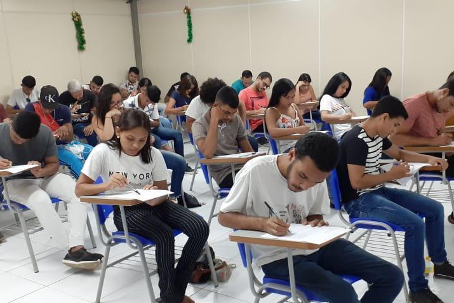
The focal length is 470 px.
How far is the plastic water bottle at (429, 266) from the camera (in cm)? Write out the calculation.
Endpoints: (428, 255), (428, 277)
Real size ~ 13.4 cm
Apparent size = 277 - 255 = 22 px
Depth = focal length * real size / apparent size = 470 * 13.4 / 22 = 286.3 cm
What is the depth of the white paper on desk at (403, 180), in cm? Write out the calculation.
Endpoints: (384, 164), (429, 166)
Real size ~ 26.9 cm
Apparent size = sqrt((429 - 384)**2 + (166 - 164)**2) = 45 px
Depth = focal length * real size / apparent size = 470 * 26.9 / 45 = 281.0 cm
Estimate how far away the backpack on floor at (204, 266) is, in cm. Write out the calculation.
Endpoints: (214, 251), (190, 283)
Real size ~ 25.8 cm
Apparent size = sqrt((214 - 190)**2 + (283 - 251)**2) = 40 px
Depth = focal length * real size / apparent size = 470 * 25.8 / 40 = 303.1 cm
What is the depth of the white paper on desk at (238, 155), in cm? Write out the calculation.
Endpoints: (213, 157), (257, 154)
Real size ~ 33.1 cm
Apparent size = sqrt((257 - 213)**2 + (157 - 154)**2) = 44 px
Depth = focal length * real size / apparent size = 470 * 33.1 / 44 = 353.6 cm
